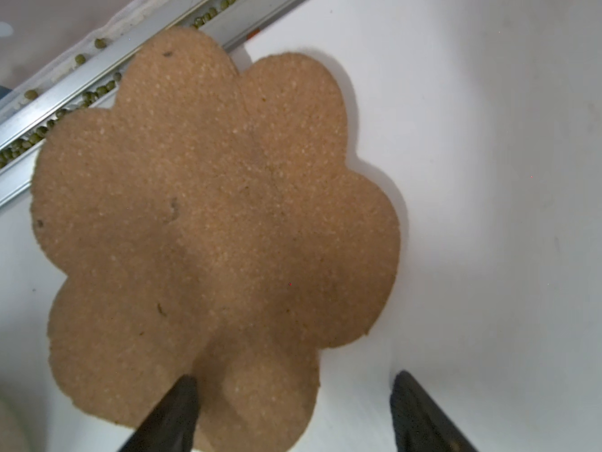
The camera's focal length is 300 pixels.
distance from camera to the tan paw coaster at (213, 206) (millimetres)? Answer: 93 mm from the camera.
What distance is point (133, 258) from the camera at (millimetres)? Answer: I'd say 96 mm.
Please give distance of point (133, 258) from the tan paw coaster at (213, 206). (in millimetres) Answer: 31 mm
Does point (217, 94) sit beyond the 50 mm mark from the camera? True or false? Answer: true
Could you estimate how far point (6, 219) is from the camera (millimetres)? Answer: It's about 104 mm away.
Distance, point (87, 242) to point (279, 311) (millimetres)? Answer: That's roughly 66 mm.
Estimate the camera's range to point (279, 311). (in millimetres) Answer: 96 mm from the camera.
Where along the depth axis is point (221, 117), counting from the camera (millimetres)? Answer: Around 91 mm.
